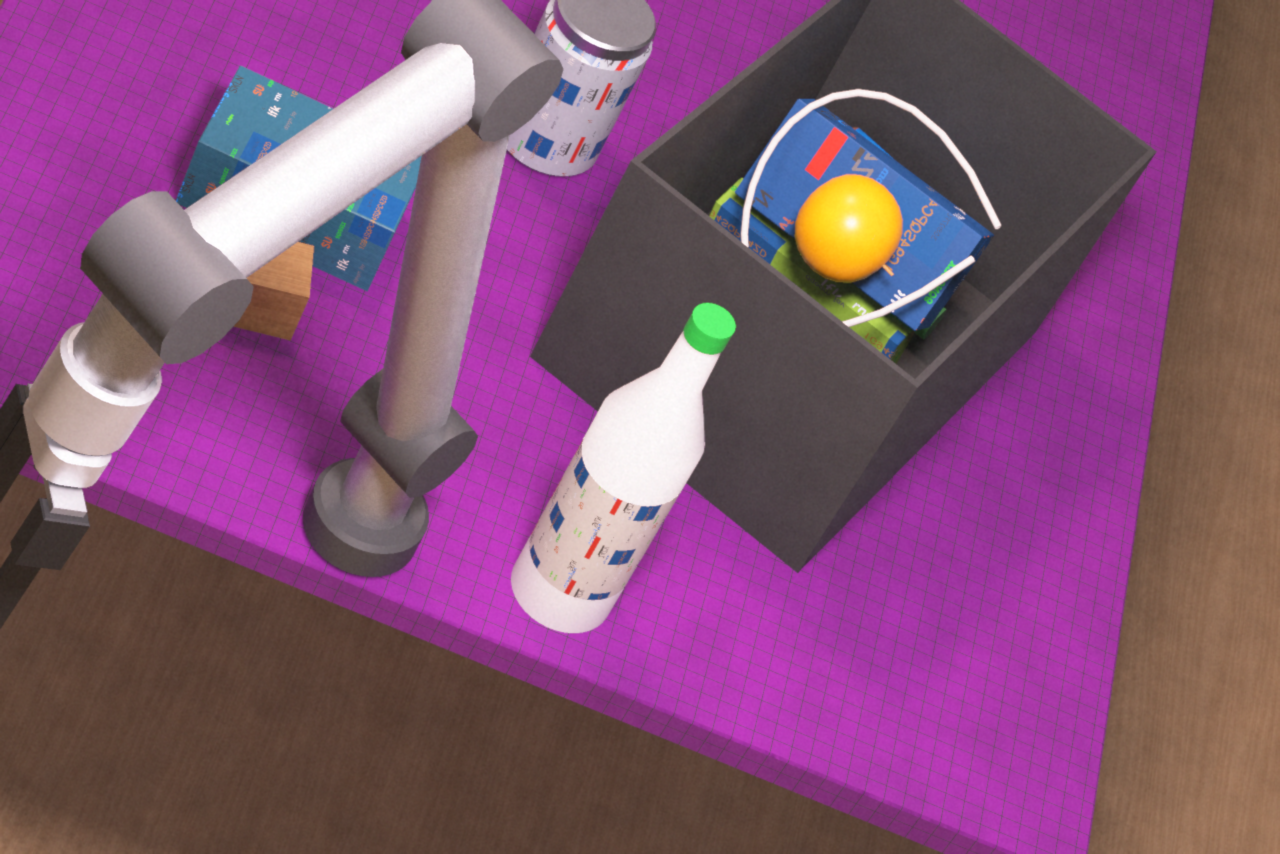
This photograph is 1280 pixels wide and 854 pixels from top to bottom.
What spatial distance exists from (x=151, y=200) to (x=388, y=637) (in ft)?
5.513

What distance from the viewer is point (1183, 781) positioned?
383.2cm

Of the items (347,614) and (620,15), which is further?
(347,614)

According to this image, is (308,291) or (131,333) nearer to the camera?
(131,333)

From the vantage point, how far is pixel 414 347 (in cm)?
229.7

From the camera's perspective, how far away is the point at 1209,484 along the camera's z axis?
13.597ft

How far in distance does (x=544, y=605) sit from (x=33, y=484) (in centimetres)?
115.7

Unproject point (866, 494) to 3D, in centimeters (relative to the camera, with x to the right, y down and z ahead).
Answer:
(16.9, 5.0, 266.8)

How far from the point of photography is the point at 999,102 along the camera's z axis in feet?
9.182

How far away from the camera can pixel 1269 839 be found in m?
3.824

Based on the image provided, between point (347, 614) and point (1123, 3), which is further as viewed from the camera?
point (347, 614)

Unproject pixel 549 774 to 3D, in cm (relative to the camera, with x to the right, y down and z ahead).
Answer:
(-9.0, 34.4, 353.3)

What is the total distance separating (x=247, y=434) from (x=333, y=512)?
0.107m

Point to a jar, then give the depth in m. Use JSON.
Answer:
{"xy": [589, 81], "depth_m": 2.732}

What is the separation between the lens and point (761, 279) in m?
2.514

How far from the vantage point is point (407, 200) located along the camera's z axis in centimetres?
264.1

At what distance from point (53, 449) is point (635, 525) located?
21.96 inches

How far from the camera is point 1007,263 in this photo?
2874 mm
